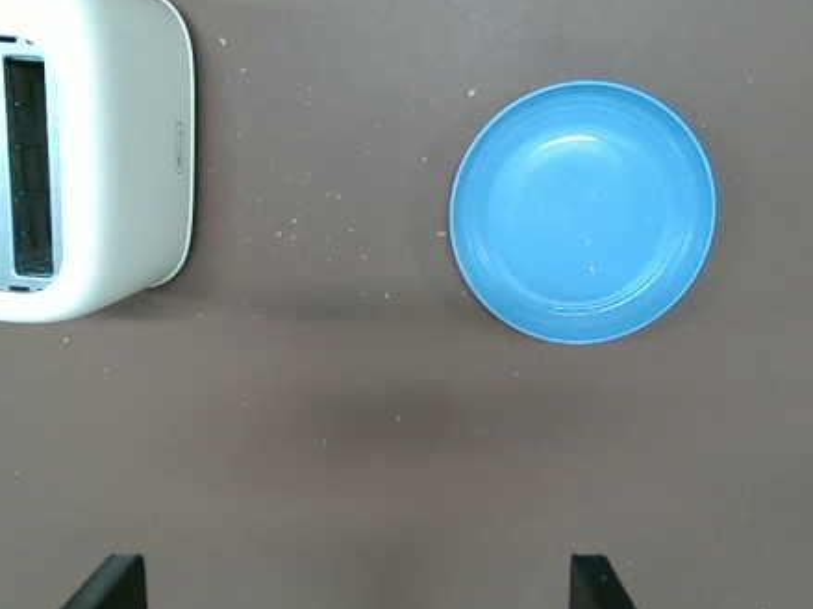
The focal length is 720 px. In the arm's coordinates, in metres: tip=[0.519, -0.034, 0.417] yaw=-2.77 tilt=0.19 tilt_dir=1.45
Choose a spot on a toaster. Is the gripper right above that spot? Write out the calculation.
Toaster: pixel (43, 69)
Where the gripper would land: (440, 242)
Error right in the picture ≈ -0.239 m
Error up in the picture ≈ 0.132 m
Picture right, in the arm's axes = (cos(yaw), sin(yaw)) = (cos(-2.77), sin(-2.77)) = (-0.932, -0.363)
Picture up, in the arm's axes = (-sin(yaw), cos(yaw)) = (0.363, -0.932)
Move = error right × picture right + error up × picture up = -0.239 × (-0.932, -0.363) + 0.132 × (0.363, -0.932) = (0.271, -0.036) m
Goal = tip + move = (0.519, -0.034) + (0.271, -0.036) = (0.790, -0.070) m
Distance to move = √(0.271² + (-0.036)²) = 0.273 m
Lined up (within 0.02 m)? 0.273 ≥ 0.02, so no
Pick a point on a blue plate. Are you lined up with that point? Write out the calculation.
Blue plate: pixel (582, 206)
Where the gripper would land: (440, 242)
Error right in the picture ≈ 0.110 m
Error up in the picture ≈ 0.029 m
Picture right, in the arm's axes = (cos(yaw), sin(yaw)) = (cos(-2.77), sin(-2.77)) = (-0.932, -0.363)
Picture up, in the arm's axes = (-sin(yaw), cos(yaw)) = (0.363, -0.932)
Move = error right × picture right + error up × picture up = 0.110 × (-0.932, -0.363) + 0.029 × (0.363, -0.932) = (-0.092, -0.067) m
Goal = tip + move = (0.519, -0.034) + (-0.092, -0.067) = (0.427, -0.101) m
Distance to move = √((-0.092)² + (-0.067)²) = 0.114 m
Lined up (within 0.02 m)? 0.114 ≥ 0.02, so no
